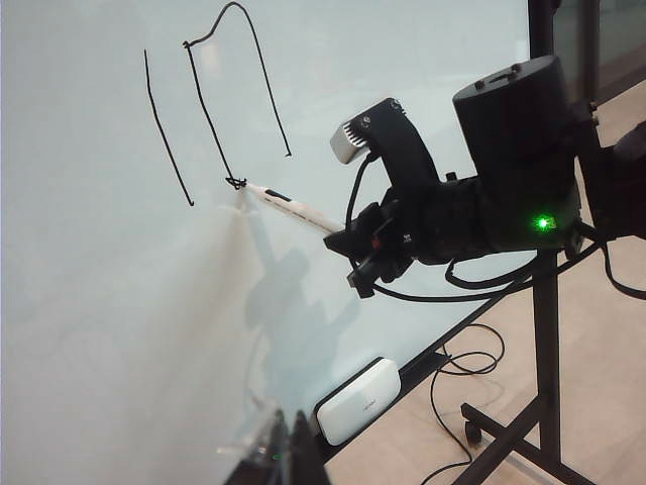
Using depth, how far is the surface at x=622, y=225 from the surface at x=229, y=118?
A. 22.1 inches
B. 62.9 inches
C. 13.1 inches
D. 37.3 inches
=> C
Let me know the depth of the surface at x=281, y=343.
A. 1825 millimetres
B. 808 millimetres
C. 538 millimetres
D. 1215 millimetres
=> C
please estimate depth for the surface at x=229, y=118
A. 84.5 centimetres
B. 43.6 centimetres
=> B
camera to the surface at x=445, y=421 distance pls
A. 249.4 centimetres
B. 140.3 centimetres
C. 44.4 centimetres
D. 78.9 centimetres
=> B
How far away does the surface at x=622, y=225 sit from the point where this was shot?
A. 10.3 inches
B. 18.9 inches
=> A
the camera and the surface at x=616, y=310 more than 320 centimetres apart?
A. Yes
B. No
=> B
